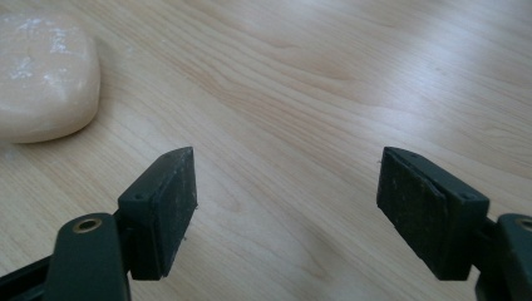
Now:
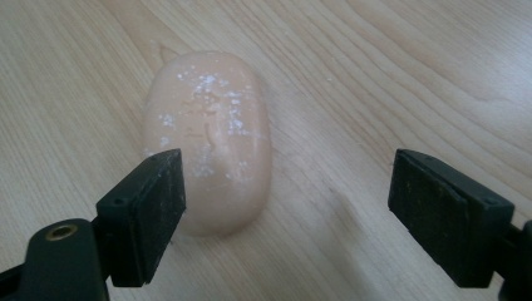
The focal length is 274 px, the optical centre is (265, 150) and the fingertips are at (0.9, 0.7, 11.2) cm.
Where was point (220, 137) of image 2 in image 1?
[41, 54]
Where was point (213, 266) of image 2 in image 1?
[43, 172]
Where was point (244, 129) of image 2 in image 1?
[66, 50]
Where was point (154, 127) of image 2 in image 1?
out of view
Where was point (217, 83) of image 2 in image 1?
[44, 23]
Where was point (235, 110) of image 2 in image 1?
[59, 39]
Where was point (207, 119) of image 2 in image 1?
[30, 44]
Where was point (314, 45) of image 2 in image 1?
[151, 22]
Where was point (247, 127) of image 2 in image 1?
[70, 49]
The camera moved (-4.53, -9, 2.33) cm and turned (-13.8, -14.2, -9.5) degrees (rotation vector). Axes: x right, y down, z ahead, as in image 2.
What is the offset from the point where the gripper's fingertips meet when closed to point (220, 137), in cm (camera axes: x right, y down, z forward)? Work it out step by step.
Match in image 1: (41, 54)
Lens distortion: small
Corrected for the turn = (41, 54) rotated by (13.8, 14.2, 9.5) degrees = (139, -37)
Shift in y = -37 - 137 = -174 px
Pixels from centre = -37 - 150 = -187 px
Depth = (focal length · move down - pixels from centre · move ahead) / shift = (274 · (-9) - (-187) · 2.33) / (-174) = (-2466 - (-435.71)) / (-174) = -2030.29 / (-174) = 11.7 cm
Right of the camera = (x - centre x) · depth / focal length = (220 - 265) · 11.7 / 274 = -1.9 cm
Down from the camera = (y - centre y) · depth / focal length = (137 - 150) · 11.7 / 274 = -0.6 cm
Offset = (right, down, depth) - fingertips = (-1.9, -0.6, 11.7) - (0.9, 0.7, 11.2) = (-2.8, -1.3, 0.5) cm
If I closed now, would that point be between the fingertips? maybe
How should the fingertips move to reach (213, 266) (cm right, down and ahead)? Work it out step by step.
Match in image 1: (43, 172)
Lens distortion: small
Corrected for the turn = (43, 172) rotated by (13.8, 14.2, 9.5) degrees = (139, 80)
Shift in y = 80 - 266 = -186 px
Pixels from centre = 80 - 150 = -70 px
Depth = (focal length · move down - pixels from centre · move ahead) / shift = (274 · (-9) - (-70) · 2.33) / (-186) = (-2466 - (-163.1)) / (-186) = -2302.9 / (-186) = 12.4 cm
Right of the camera = (x - centre x) · depth / focal length = (213 - 265) · 12.4 / 274 = -2.4 cm
Down from the camera = (y - centre y) · depth / focal length = (266 - 150) · 12.4 / 274 = 5.2 cm
Offset = (right, down, depth) - fingertips = (-2.4, 5.2, 12.4) - (0.9, 0.7, 11.2) = (-3.3, 4.5, 1.2) cm
If I closed now, would that point be between the fingertips? no
